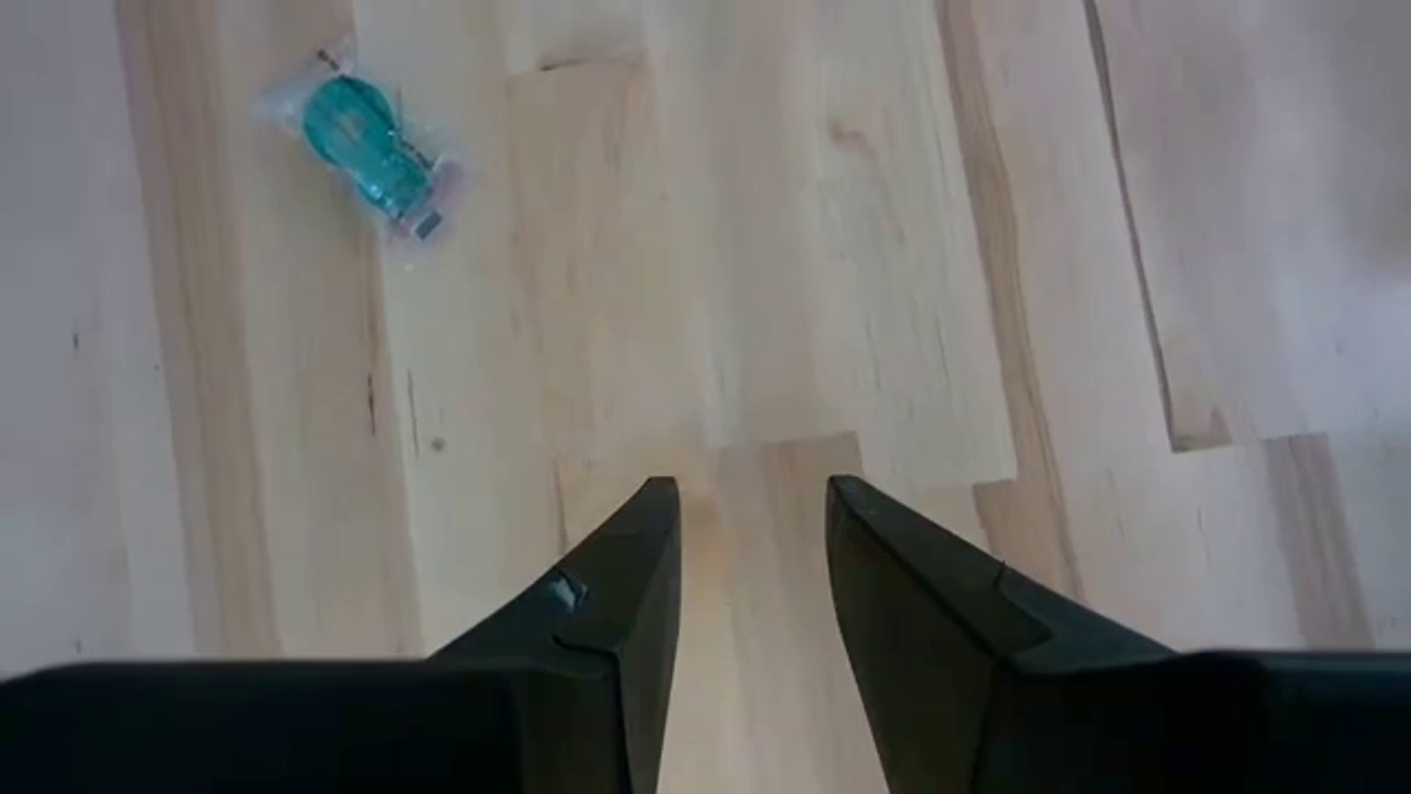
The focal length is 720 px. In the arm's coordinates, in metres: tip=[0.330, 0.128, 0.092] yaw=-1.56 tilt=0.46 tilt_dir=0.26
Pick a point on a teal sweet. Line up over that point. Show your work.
Teal sweet: pixel (371, 146)
Going straight down, the gripper lands at: (780, 488)
Error right in the image: about -0.118 m
Error up in the image: about 0.098 m
Image right, in the arm's axes = (cos(yaw), sin(yaw)) = (cos(-1.56), sin(-1.56)) = (0.011, -1.000)
Image up, in the arm's axes = (-sin(yaw), cos(yaw)) = (1.000, 0.011)
Move = error right * image right + error up * image up = -0.118 * (0.011, -1.000) + 0.098 * (1.000, 0.011) = (0.097, 0.119) m
Target = tip + move = (0.330, 0.128) + (0.097, 0.119) = (0.427, 0.247) m
Distance to move = sqrt(0.097^2 + 0.119^2) = 0.154 m
Lined up before the move (within 0.02 m)? 0.154 >= 0.02, so no
